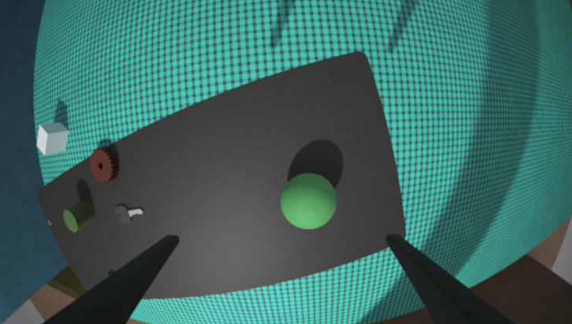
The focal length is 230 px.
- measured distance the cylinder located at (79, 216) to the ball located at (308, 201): 32.1 centimetres
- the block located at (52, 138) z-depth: 20.0 centimetres
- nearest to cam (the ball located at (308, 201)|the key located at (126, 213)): The ball
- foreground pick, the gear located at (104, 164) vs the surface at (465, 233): The gear located at (104, 164)
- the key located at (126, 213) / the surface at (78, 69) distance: 22.7 centimetres
